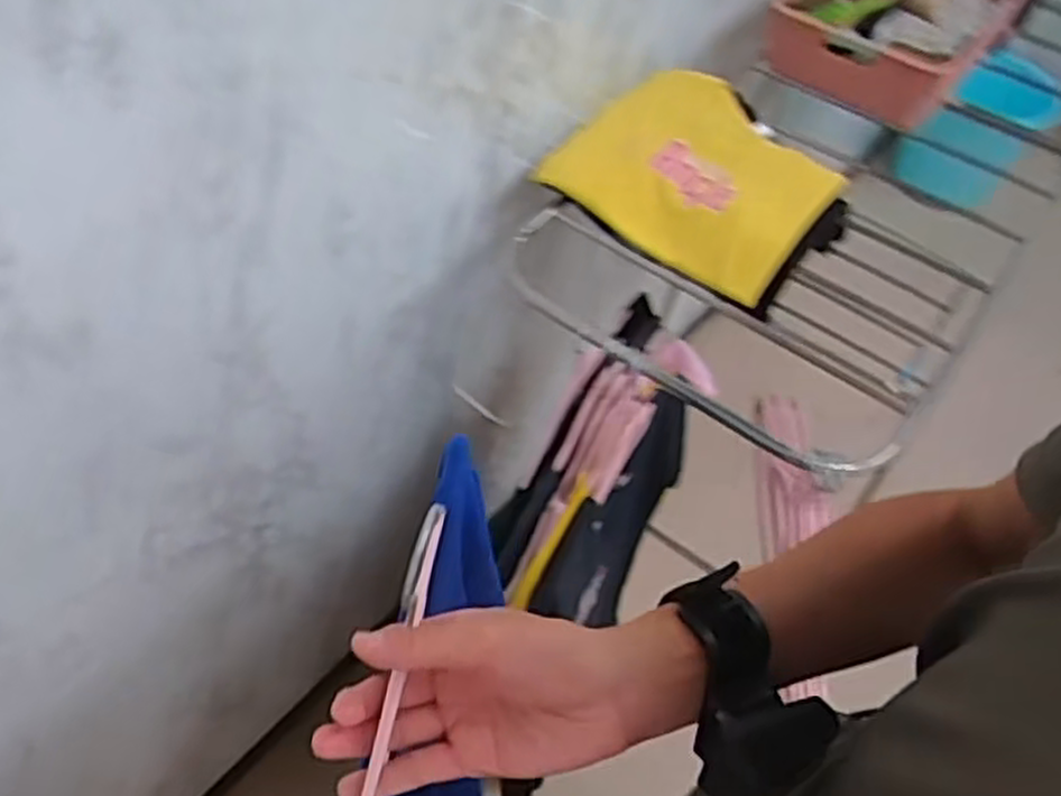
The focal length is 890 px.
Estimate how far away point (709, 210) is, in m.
1.021
